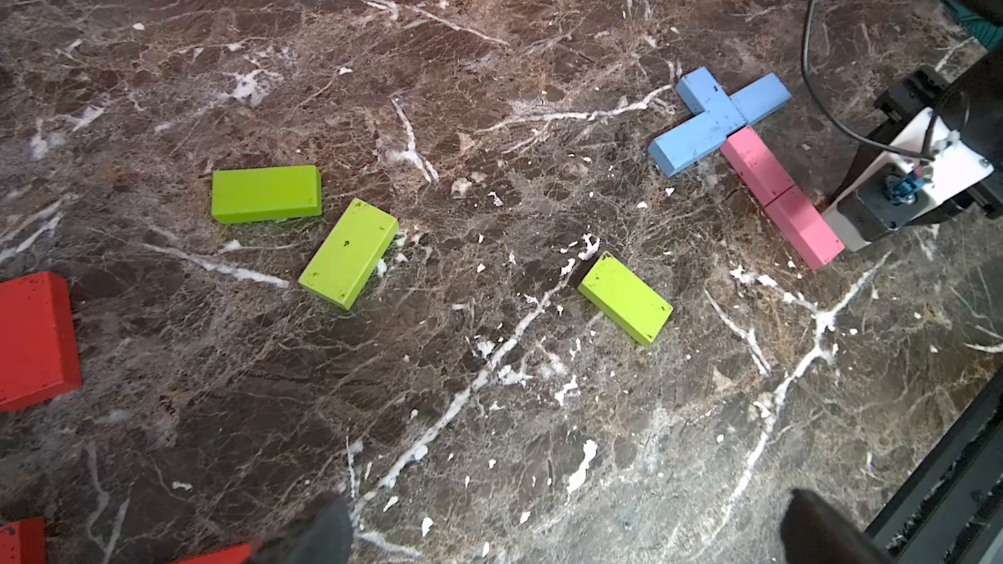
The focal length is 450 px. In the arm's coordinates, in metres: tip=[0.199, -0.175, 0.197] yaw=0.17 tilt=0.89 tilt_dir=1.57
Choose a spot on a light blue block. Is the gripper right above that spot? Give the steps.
Light blue block: at (764, 96)
Where the gripper would land: (497, 483)
Gap right in the picture ≈ 0.218 m
Gap up in the picture ≈ 0.292 m
Picture right, in the arm's axes = (cos(yaw), sin(yaw)) = (cos(0.17), sin(0.17)) = (0.986, 0.169)
Picture up, in the arm's axes = (-sin(yaw), cos(yaw)) = (-0.169, 0.986)
Move = gap right × picture right + gap up × picture up = 0.218 × (0.986, 0.169) + 0.292 × (-0.169, 0.986) = (0.166, 0.325) m
Target = tip + move = (0.199, -0.175) + (0.166, 0.325) = (0.365, 0.150) m
Distance to move = √(0.166² + 0.325²) = 0.365 m
Lined up (within 0.02 m)? 0.365 ≥ 0.02, so no
